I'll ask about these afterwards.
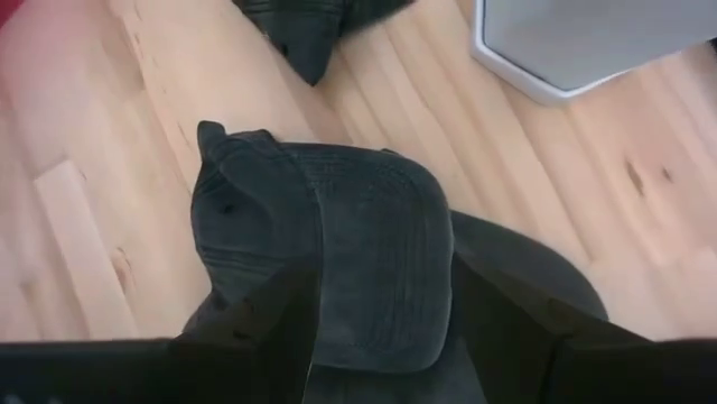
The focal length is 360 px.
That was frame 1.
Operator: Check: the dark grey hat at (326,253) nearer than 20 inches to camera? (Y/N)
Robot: Y
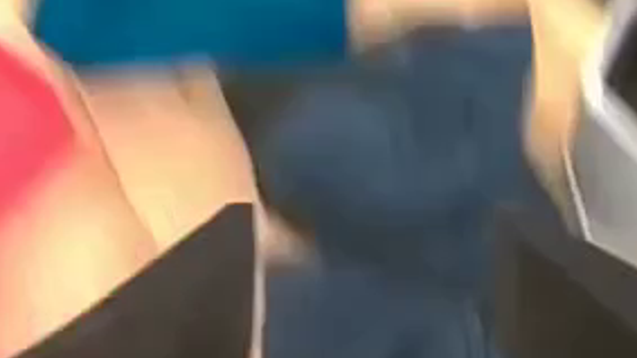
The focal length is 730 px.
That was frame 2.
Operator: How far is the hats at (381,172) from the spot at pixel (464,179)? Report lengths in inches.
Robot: About 1.9 inches
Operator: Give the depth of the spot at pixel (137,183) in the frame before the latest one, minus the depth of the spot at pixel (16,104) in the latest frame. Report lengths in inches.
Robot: -11.2 inches
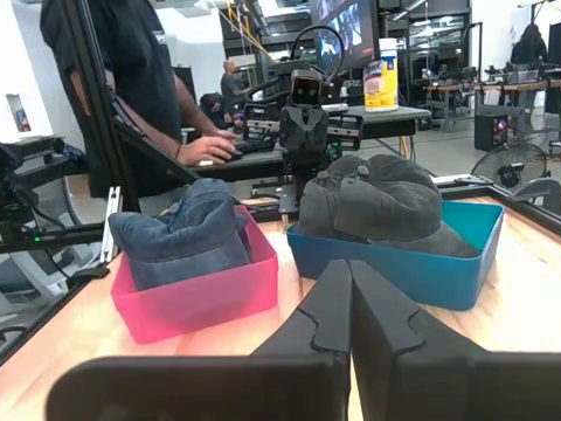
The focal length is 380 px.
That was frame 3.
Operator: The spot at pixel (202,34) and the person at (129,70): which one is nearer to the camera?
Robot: The person at (129,70)
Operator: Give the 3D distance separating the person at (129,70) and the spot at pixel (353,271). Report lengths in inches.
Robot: About 35.0 inches
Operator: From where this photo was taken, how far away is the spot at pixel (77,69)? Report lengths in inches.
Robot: About 27.7 inches
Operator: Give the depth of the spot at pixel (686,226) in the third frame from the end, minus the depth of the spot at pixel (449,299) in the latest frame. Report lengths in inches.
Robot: -5.8 inches
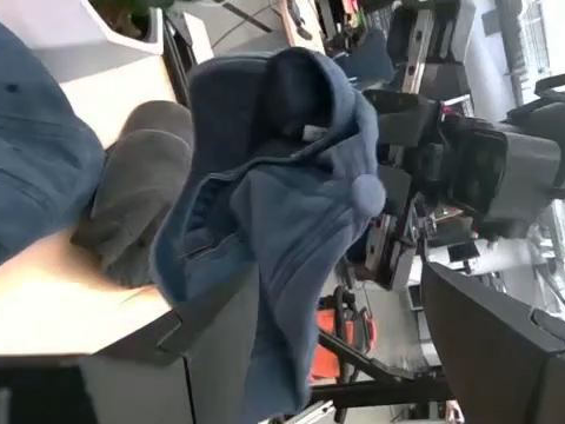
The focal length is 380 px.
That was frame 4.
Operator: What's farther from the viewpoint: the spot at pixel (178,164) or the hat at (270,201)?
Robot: The spot at pixel (178,164)
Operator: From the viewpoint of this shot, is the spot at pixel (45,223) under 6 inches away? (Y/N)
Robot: N
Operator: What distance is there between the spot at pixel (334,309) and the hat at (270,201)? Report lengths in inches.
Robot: About 98.1 inches
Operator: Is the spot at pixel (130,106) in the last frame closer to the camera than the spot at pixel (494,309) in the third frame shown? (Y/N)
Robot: N
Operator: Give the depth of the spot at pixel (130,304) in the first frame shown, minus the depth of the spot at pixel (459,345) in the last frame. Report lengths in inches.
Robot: 8.8 inches
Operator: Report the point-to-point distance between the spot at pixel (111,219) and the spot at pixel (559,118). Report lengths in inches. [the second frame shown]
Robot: About 13.0 inches
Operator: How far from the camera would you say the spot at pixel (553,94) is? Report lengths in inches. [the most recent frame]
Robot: About 9.2 inches
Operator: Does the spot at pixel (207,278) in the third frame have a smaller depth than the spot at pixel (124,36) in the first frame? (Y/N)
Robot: N
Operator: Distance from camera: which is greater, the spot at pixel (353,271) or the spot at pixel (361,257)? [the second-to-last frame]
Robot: The spot at pixel (361,257)
